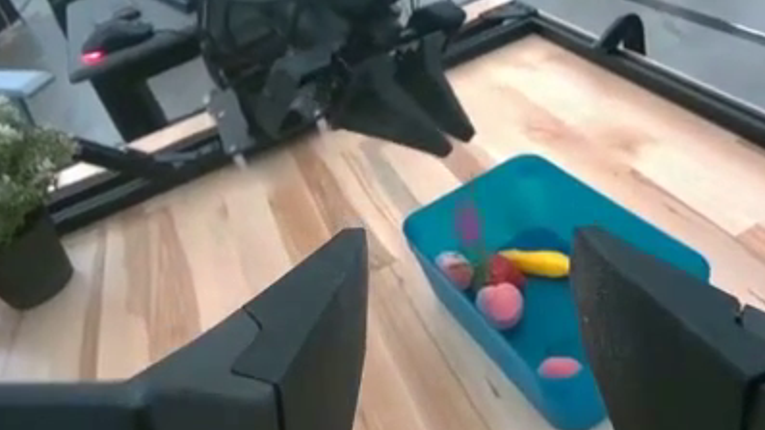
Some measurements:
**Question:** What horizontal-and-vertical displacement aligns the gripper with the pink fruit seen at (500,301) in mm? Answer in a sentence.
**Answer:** Aiming the tool tip at the pink fruit seen at (500,301) without moving forward requires 51 mm to the right and 199 mm down.

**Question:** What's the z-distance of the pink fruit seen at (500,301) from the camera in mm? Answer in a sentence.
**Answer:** The distance from the camera to the pink fruit seen at (500,301) comes out to 432 mm.

